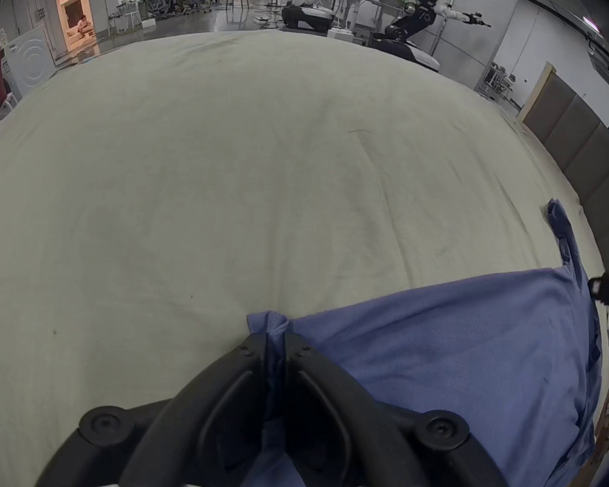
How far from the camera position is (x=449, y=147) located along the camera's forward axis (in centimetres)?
23.1

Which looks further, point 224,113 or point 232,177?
point 224,113

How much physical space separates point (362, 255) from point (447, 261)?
0.223 feet

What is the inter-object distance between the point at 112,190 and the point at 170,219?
6.0 cm

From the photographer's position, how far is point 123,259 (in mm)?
98

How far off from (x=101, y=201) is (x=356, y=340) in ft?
0.595

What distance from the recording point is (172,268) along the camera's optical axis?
0.338ft

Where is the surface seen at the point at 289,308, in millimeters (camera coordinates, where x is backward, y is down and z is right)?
(-106, 31, -7)

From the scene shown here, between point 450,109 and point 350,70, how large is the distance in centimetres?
20.1

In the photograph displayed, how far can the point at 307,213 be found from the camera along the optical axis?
0.135m

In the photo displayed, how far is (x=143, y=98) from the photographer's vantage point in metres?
0.180

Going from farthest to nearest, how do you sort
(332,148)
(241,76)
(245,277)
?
(241,76)
(332,148)
(245,277)

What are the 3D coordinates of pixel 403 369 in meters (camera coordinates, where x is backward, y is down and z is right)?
(-0.106, 0.068, 0.055)

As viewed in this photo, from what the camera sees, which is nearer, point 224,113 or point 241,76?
point 224,113

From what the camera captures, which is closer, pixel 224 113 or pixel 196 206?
pixel 196 206

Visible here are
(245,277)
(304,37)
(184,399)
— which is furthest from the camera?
(304,37)

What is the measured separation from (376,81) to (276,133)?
255mm

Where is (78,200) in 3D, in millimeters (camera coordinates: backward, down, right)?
(-107, -31, -162)

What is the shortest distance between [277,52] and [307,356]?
0.440 metres

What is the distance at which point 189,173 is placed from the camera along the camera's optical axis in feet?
0.442

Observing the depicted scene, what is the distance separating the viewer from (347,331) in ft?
0.355

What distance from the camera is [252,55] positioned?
28.1 cm

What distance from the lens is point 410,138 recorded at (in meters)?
0.213
